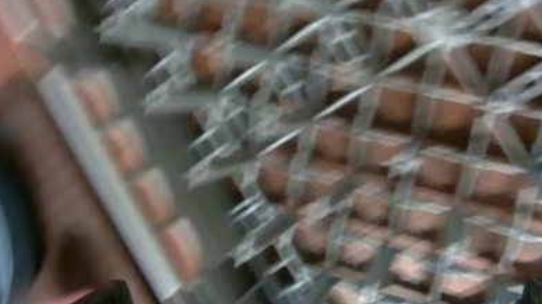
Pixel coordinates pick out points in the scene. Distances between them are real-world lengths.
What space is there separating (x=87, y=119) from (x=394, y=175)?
0.203 m

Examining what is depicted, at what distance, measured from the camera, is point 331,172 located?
326 mm

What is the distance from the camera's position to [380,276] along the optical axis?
32.4cm

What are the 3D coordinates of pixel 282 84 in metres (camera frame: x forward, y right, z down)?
(0.325, 0.009, -0.048)

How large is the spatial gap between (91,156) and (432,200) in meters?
0.221

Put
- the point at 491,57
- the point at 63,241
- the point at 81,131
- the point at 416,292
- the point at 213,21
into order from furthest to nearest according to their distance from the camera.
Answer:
the point at 63,241
the point at 213,21
the point at 416,292
the point at 81,131
the point at 491,57

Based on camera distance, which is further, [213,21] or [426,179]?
[213,21]

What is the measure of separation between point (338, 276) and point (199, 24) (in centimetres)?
21.6

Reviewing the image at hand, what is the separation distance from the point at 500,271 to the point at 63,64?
0.317m

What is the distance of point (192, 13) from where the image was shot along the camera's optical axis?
0.349 meters

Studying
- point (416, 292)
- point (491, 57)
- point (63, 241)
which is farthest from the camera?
point (63, 241)

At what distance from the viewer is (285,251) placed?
343 mm

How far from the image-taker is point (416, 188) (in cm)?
30.4

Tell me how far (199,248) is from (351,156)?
0.122m

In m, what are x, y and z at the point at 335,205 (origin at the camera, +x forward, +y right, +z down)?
(0.329, 0.048, 0.039)

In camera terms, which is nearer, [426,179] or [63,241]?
[426,179]

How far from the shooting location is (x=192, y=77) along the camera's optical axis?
0.358 meters

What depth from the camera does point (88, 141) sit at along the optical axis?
0.949 feet

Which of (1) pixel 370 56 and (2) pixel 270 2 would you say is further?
(2) pixel 270 2

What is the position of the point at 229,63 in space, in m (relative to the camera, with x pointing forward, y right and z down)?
(0.341, -0.030, -0.066)

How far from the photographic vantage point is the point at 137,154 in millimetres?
314

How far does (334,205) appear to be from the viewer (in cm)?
32.9

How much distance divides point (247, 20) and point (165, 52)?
0.072m
